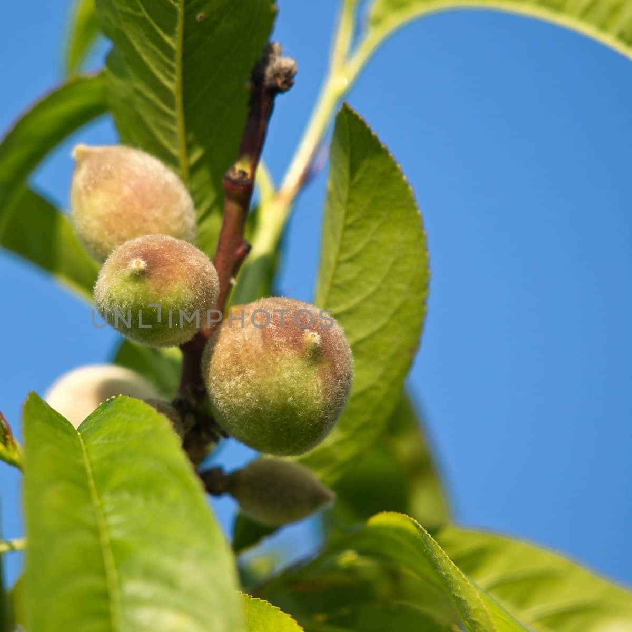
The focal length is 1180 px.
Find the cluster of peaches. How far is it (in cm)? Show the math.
Position in the image: (175, 303)
Edge pixels: (73, 151), (329, 499)
Span in pixels = √((329 − 73)² + (499 − 151)²) = 432 px
Actual span ≈ 6.4 cm
Distance = focal length × actual span ÷ span in pixels = 1180 × 6.4 ÷ 432 = 17.5 cm
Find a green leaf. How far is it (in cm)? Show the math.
Position in the image: (369, 285)
Edge pixels: (331, 482), (366, 126)
Span in pixels = √((366 − 331)² + (482 − 126)²) = 358 px
Actual span ≈ 6.1 cm
Distance = focal length × actual span ÷ span in pixels = 1180 × 6.1 ÷ 358 = 20.1 cm
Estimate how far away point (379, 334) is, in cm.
20.5
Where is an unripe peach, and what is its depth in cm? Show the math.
Position in the image: (278, 375)
Edge pixels: (273, 297), (283, 454)
Span in pixels = √((283 − 273)² + (454 − 297)²) = 157 px
Actual span ≈ 2.3 cm
Distance = focal length × actual span ÷ span in pixels = 1180 × 2.3 ÷ 157 = 17.3 cm
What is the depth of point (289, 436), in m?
0.171
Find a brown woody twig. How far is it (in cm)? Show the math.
Position in the image: (236, 210)
Edge pixels: (185, 443), (276, 46)
Span in pixels = √((276 − 185)² + (443 − 46)²) = 407 px
Actual span ≈ 6.5 cm
Distance = focal length × actual span ÷ span in pixels = 1180 × 6.5 ÷ 407 = 18.8 cm
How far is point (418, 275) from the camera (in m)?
0.200
